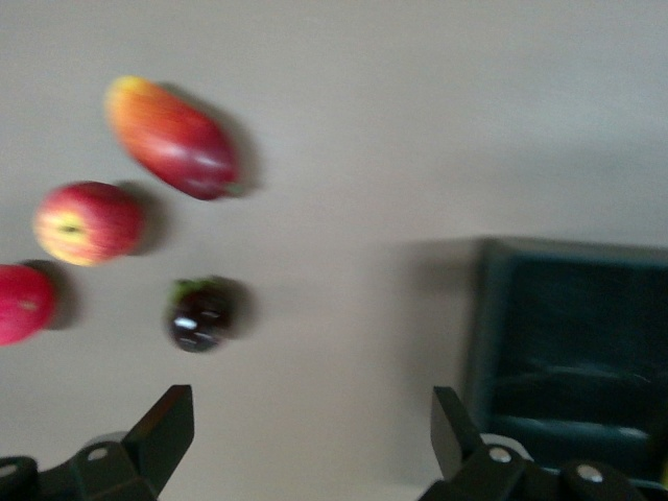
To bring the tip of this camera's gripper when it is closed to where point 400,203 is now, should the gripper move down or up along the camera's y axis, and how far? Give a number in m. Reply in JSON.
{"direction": "up", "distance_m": 0.106}

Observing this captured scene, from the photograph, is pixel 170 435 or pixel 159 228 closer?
pixel 170 435

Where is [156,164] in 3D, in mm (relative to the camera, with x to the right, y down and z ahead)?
(-139, -70, 309)

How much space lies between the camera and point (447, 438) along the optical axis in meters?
0.13

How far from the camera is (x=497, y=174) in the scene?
326 mm

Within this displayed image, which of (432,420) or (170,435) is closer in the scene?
(170,435)

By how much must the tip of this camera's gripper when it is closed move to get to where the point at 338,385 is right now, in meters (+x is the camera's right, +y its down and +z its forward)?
(0.012, 0.064, 0.226)

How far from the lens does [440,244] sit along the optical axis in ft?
1.13

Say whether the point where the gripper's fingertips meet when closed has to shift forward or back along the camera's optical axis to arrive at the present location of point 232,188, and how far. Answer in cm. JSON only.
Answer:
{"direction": "forward", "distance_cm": 15.9}

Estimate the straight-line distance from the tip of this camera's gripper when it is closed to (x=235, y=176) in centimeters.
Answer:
21.0

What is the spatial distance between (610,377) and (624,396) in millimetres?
22

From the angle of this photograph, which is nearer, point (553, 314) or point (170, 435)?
point (170, 435)

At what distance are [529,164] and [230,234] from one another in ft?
0.86

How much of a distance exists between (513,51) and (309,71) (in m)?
0.16

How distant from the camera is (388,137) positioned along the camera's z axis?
1.085ft

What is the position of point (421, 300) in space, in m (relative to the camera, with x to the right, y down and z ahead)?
(0.074, 0.040, 0.359)

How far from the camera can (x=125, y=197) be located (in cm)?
34.6

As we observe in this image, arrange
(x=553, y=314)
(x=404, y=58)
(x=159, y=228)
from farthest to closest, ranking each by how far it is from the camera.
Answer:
(x=159, y=228) > (x=553, y=314) > (x=404, y=58)

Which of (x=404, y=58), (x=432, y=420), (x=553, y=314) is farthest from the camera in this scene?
(x=553, y=314)

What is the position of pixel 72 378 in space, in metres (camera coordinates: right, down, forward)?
(-0.286, 0.133, 0.434)

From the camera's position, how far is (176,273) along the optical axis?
0.39 meters

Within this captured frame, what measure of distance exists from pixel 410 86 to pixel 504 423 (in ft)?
1.02

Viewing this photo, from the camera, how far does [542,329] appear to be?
34.8cm

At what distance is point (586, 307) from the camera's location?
0.34m

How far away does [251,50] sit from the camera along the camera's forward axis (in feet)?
1.08

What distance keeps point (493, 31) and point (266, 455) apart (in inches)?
17.35

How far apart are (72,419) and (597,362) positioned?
538mm
